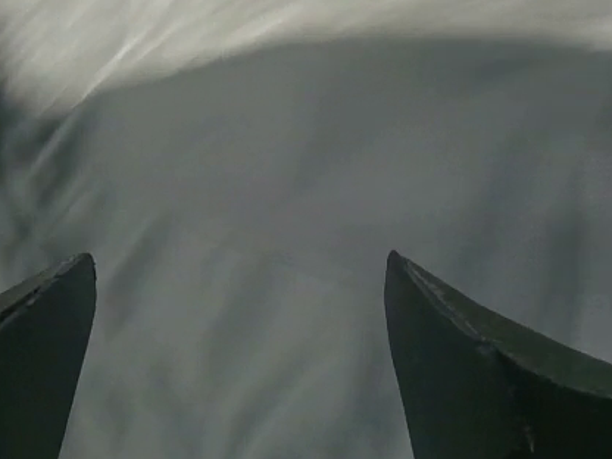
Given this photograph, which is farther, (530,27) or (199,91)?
(199,91)

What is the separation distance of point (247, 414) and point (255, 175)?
4.97 inches

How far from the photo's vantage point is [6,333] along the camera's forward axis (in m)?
0.10

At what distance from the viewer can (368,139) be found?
27.7 cm

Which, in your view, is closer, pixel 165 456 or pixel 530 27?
pixel 530 27

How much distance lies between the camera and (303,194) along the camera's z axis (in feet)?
0.94

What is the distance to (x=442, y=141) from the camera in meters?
0.27

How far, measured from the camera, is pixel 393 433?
0.29 m

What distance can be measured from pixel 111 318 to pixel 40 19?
0.17 meters

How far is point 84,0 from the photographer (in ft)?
0.98

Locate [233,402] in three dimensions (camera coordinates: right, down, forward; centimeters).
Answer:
(-3.9, 9.2, 31.1)

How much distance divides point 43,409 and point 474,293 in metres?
0.21

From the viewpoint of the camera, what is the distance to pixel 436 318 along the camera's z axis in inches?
4.22

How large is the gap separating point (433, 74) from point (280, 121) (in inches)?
2.96

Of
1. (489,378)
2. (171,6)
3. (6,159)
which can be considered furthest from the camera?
(6,159)

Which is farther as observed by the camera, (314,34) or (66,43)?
(66,43)

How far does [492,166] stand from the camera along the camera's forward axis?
10.52 inches

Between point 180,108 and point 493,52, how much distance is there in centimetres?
15.3

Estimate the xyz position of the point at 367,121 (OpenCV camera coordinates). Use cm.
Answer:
(2.9, -5.1, 27.6)

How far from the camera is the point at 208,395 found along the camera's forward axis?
1.030ft

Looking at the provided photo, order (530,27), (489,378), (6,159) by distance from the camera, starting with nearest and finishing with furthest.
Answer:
(489,378) → (530,27) → (6,159)

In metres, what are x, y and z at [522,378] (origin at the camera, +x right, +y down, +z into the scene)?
(0.027, 0.019, 0.077)

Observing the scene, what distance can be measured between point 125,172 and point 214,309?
0.288 feet
